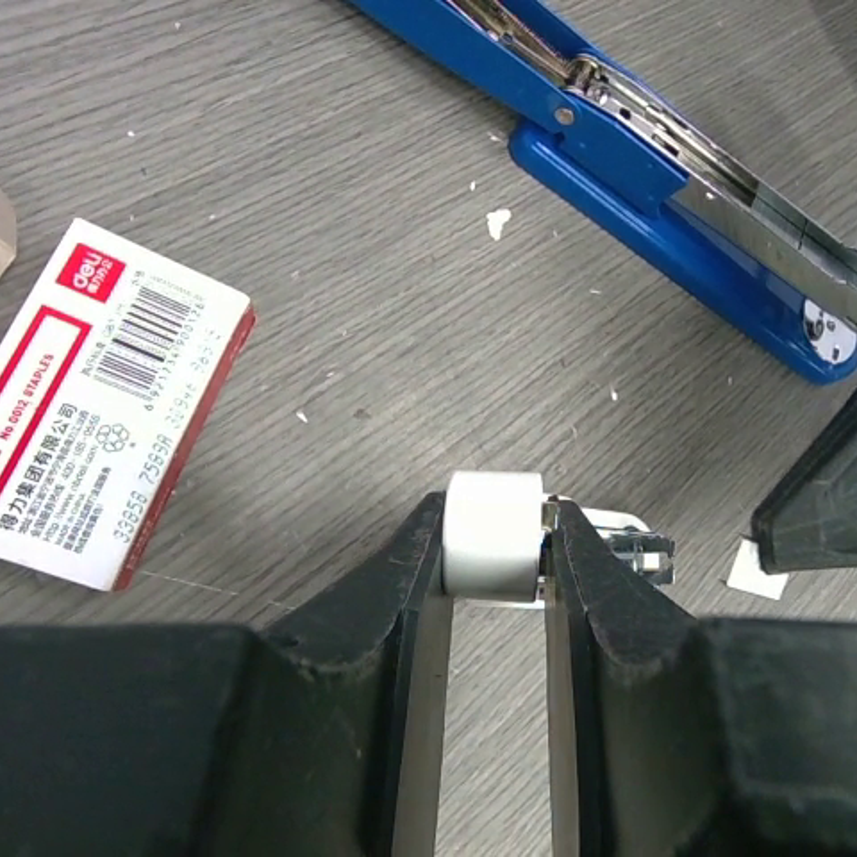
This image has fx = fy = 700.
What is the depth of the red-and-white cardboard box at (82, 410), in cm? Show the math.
Physical span ≈ 6.7 cm
Edges: (10, 562), (157, 256)
Span in pixels = sqrt((157 - 10)^2 + (562 - 256)^2) = 339 px
Distance from the camera = focal length * physical span / span in pixels = 700 * 6.7 / 339 = 13.8 cm
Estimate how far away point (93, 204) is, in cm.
16.0
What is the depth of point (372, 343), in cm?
18.5
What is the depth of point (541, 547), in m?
0.11
